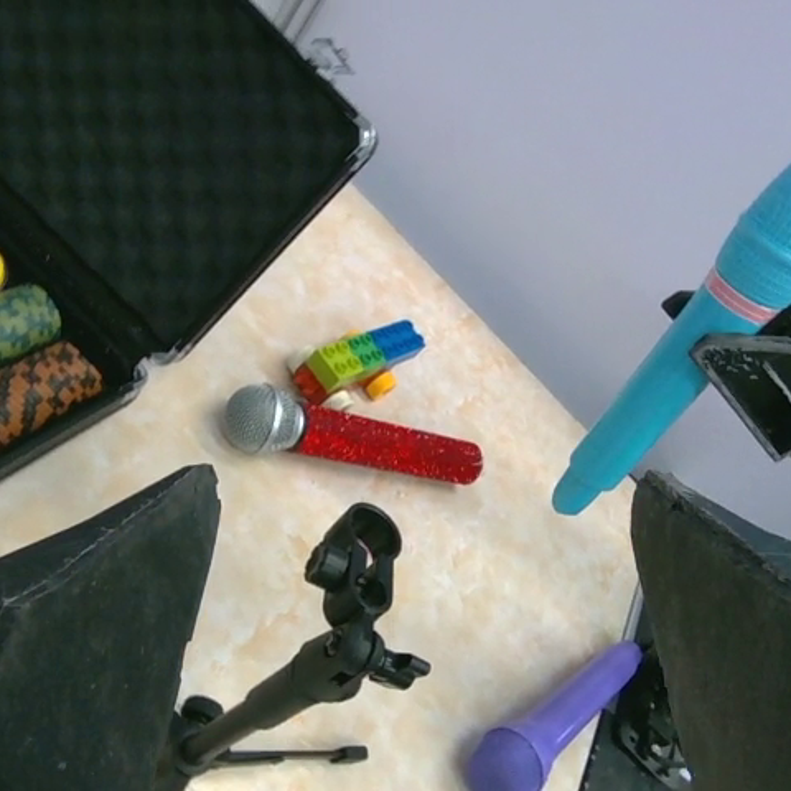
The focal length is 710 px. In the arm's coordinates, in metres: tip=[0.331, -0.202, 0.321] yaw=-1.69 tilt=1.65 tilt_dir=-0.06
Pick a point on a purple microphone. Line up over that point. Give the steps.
Purple microphone: pixel (551, 734)
Going straight down, the gripper lands: below the picture
Gap right in the picture ≈ 0.291 m
Gap up in the picture ≈ 0.097 m
Picture right, in the arm's axes = (cos(yaw), sin(yaw)) = (cos(-1.69), sin(-1.69)) = (-0.119, -0.993)
Picture up, in the arm's axes = (-sin(yaw), cos(yaw)) = (0.993, -0.119)
Move = gap right · picture right + gap up · picture up = 0.291 · (-0.119, -0.993) + 0.097 · (0.993, -0.119) = (0.062, -0.301) m
Goal = tip + move = (0.331, -0.202) + (0.062, -0.301) = (0.393, -0.503) m
Distance to move = √(0.062² + (-0.301)²) = 0.307 m
Lined up already (within 0.02 m)? 0.307 ≥ 0.02, so no
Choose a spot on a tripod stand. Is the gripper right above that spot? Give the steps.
Tripod stand: pixel (355, 569)
Going straight down, the gripper lands: below the picture
Gap right in the picture ≈ 0.046 m
Gap up in the picture ≈ 0.058 m
Picture right, in the arm's axes = (cos(yaw), sin(yaw)) = (cos(-1.69), sin(-1.69)) = (-0.119, -0.993)
Picture up, in the arm's axes = (-sin(yaw), cos(yaw)) = (0.993, -0.119)
Move = gap right · picture right + gap up · picture up = 0.046 · (-0.119, -0.993) + 0.058 · (0.993, -0.119) = (0.052, -0.053) m
Goal = tip + move = (0.331, -0.202) + (0.052, -0.053) = (0.383, -0.255) m
Distance to move = √(0.052² + (-0.053)²) = 0.074 m
Lined up (within 0.02 m)? 0.074 ≥ 0.02, so no
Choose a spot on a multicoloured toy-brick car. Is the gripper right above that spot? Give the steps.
Multicoloured toy-brick car: pixel (360, 358)
Going straight down, the gripper lands: below the picture
Gap right in the picture ≈ 0.106 m
Gap up in the picture ≈ 0.349 m
Picture right, in the arm's axes = (cos(yaw), sin(yaw)) = (cos(-1.69), sin(-1.69)) = (-0.119, -0.993)
Picture up, in the arm's axes = (-sin(yaw), cos(yaw)) = (0.993, -0.119)
Move = gap right · picture right + gap up · picture up = 0.106 · (-0.119, -0.993) + 0.349 · (0.993, -0.119) = (0.334, -0.147) m
Goal = tip + move = (0.331, -0.202) + (0.334, -0.147) = (0.665, -0.349) m
Distance to move = √(0.334² + (-0.147)²) = 0.365 m
Lined up (within 0.02 m)? 0.365 ≥ 0.02, so no
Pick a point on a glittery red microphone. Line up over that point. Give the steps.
Glittery red microphone: pixel (366, 437)
Going straight down, the gripper lands: below the picture
Gap right in the picture ≈ 0.126 m
Gap up in the picture ≈ 0.284 m
Picture right, in the arm's axes = (cos(yaw), sin(yaw)) = (cos(-1.69), sin(-1.69)) = (-0.119, -0.993)
Picture up, in the arm's axes = (-sin(yaw), cos(yaw)) = (0.993, -0.119)
Move = gap right · picture right + gap up · picture up = 0.126 · (-0.119, -0.993) + 0.284 · (0.993, -0.119) = (0.267, -0.159) m
Goal = tip + move = (0.331, -0.202) + (0.267, -0.159) = (0.598, -0.361) m
Distance to move = √(0.267² + (-0.159)²) = 0.311 m
Lined up already (within 0.02 m)? 0.311 ≥ 0.02, so no
